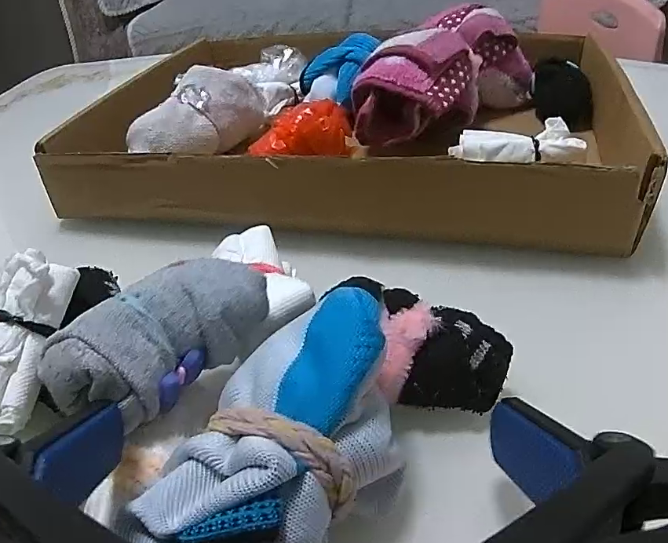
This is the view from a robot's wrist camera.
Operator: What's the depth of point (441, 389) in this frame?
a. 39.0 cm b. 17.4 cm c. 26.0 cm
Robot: b. 17.4 cm
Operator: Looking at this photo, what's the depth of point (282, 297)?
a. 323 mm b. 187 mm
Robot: b. 187 mm
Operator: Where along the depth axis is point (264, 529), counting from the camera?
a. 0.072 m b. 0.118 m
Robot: b. 0.118 m
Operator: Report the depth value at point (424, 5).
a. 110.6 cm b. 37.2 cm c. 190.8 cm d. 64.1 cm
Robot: a. 110.6 cm
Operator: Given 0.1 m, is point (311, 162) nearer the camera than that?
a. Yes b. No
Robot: b. No
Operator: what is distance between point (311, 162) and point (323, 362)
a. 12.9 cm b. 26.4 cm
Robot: a. 12.9 cm
